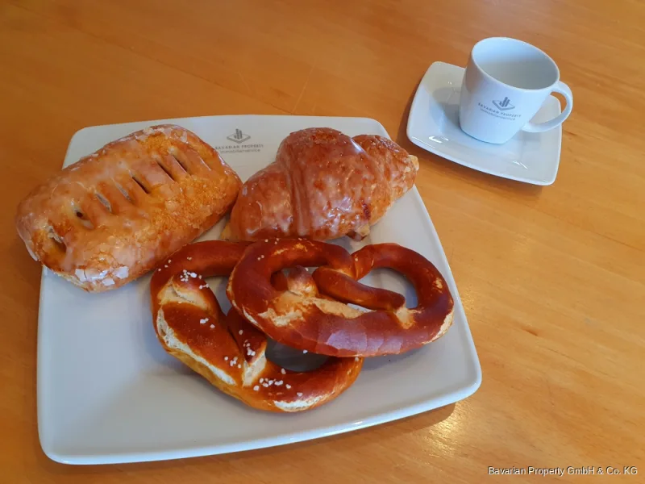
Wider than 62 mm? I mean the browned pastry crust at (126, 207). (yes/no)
yes
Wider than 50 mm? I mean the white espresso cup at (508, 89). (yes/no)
yes
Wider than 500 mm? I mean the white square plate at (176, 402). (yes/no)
no
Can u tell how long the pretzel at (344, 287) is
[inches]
5.4 in
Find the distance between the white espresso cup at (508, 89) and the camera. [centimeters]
52.2 cm
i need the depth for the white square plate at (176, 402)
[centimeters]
39.5 cm
